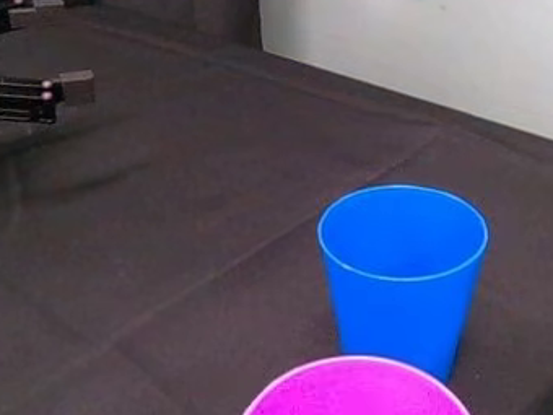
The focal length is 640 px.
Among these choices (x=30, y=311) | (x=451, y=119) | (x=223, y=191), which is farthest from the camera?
(x=451, y=119)

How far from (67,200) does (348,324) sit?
0.261 metres

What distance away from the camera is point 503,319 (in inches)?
12.12

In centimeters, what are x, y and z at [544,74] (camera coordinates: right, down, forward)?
(30.8, -15.3, 72.4)

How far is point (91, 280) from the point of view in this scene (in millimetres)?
361

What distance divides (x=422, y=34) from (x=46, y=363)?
680 mm

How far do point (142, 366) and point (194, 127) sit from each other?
263 mm

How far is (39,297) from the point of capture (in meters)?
0.353

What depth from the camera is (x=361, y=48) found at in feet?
3.051

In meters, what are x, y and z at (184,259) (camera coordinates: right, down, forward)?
(-0.052, 0.030, 0.371)

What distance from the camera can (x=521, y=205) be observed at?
0.393m

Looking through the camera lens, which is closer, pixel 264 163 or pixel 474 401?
pixel 474 401

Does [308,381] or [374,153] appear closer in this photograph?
[308,381]

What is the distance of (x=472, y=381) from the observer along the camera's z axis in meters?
0.276

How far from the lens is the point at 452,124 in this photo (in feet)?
1.624

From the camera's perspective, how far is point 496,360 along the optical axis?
0.285m

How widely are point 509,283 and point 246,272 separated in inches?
5.63
